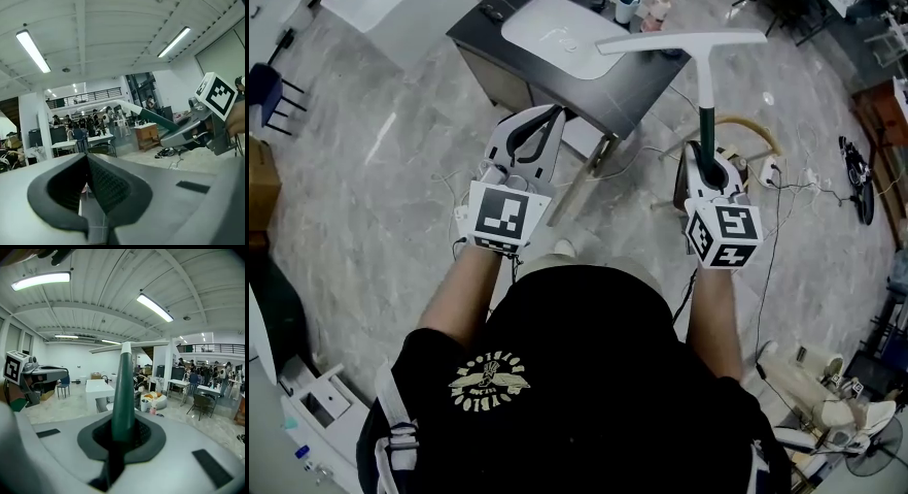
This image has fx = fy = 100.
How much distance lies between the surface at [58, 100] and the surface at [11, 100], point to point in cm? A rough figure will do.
306 cm.
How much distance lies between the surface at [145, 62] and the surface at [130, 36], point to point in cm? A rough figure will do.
189 cm.
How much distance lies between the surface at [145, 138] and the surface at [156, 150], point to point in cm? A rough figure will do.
49 cm.
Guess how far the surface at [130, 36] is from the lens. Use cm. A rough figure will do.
192 cm.
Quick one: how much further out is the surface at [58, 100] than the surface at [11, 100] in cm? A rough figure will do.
299 cm.
